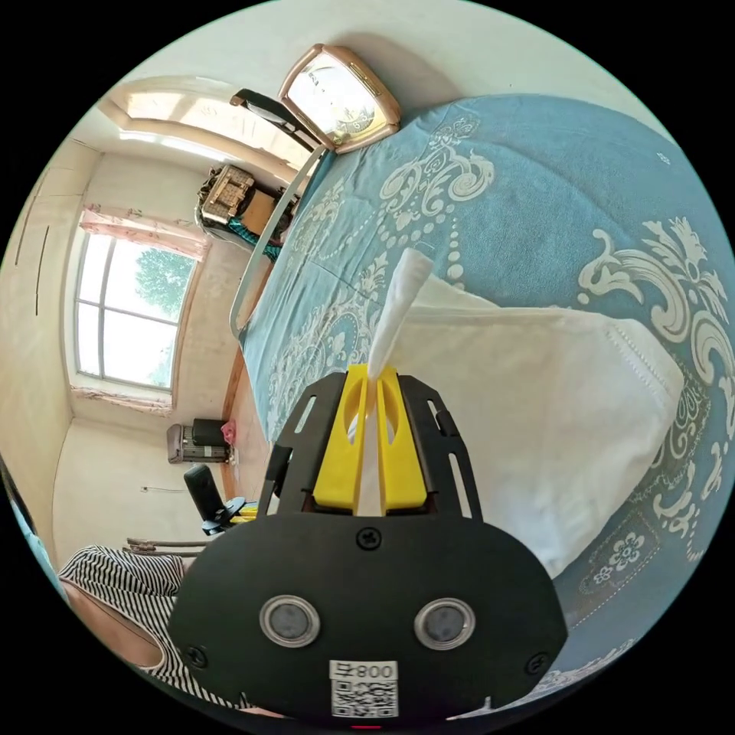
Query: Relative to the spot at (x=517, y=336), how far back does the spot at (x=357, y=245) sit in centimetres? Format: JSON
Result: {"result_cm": 22.5}
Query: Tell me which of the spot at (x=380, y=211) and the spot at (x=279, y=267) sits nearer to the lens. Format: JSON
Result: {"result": "spot at (x=380, y=211)"}
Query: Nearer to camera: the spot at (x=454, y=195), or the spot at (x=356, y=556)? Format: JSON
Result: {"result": "spot at (x=356, y=556)"}
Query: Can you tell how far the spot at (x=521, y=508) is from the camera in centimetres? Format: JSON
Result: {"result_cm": 14.4}
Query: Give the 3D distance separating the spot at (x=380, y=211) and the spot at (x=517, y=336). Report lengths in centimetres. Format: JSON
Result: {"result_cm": 36.8}
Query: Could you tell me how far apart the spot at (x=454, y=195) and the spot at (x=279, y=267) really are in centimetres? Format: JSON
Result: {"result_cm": 71.0}
